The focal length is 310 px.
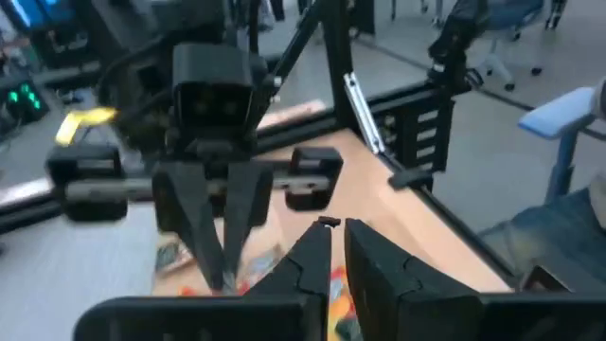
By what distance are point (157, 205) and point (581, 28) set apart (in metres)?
4.254

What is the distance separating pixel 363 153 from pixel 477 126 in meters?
1.782

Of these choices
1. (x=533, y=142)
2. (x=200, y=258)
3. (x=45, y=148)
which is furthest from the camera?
(x=45, y=148)

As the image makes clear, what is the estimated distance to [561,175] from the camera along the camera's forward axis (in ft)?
2.693

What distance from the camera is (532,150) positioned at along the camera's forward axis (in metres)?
1.680

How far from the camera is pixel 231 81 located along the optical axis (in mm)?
179

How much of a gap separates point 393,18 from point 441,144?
4713 millimetres

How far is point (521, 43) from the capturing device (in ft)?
9.838

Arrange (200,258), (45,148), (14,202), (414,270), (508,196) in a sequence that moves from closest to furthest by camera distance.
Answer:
1. (414,270)
2. (200,258)
3. (14,202)
4. (508,196)
5. (45,148)

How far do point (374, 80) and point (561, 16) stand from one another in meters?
2.464

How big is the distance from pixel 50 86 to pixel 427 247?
110.4 cm

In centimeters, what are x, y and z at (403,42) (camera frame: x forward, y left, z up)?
(362.7, -117.0, 155.9)

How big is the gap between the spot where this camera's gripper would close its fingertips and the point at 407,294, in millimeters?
53

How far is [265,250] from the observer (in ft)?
1.240

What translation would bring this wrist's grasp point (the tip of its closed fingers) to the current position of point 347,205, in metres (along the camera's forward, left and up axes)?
(0.311, -0.048, -0.024)

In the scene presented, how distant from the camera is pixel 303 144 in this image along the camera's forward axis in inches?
22.68

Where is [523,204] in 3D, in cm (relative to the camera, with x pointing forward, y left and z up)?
(138.2, -99.1, -14.0)

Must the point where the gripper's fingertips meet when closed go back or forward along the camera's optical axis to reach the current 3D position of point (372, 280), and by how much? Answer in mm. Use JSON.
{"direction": "back", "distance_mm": 37}

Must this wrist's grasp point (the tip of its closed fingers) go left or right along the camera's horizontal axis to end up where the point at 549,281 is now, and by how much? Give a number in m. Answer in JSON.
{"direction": "right", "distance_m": 0.185}

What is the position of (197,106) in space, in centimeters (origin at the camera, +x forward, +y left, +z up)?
(18.8, 6.6, 4.1)

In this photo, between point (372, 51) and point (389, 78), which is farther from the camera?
point (372, 51)

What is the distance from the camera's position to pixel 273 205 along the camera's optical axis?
449 millimetres

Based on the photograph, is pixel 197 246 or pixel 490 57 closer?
pixel 197 246

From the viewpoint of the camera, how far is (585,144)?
1.674m

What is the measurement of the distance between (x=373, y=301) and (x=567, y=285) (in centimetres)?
24.4

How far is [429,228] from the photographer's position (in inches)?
14.23

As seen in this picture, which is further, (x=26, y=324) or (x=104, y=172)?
(x=26, y=324)
